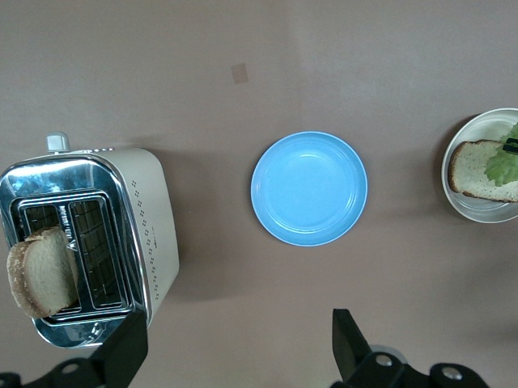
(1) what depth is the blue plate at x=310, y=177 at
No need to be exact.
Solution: roughly 54 centimetres
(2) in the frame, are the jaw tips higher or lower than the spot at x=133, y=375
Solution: higher
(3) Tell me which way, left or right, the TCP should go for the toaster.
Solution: left
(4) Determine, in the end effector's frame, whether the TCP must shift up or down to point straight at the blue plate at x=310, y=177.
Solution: up
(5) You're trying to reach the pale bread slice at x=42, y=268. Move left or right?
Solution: left
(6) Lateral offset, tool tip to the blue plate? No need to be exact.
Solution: 9 centimetres right
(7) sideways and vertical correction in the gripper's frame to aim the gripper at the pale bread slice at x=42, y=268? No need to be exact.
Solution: 24 centimetres left and 4 centimetres down
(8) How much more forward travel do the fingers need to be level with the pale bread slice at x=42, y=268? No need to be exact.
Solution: roughly 19 centimetres
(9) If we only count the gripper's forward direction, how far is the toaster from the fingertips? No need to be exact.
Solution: roughly 20 centimetres
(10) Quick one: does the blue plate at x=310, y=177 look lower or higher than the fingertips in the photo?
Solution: higher
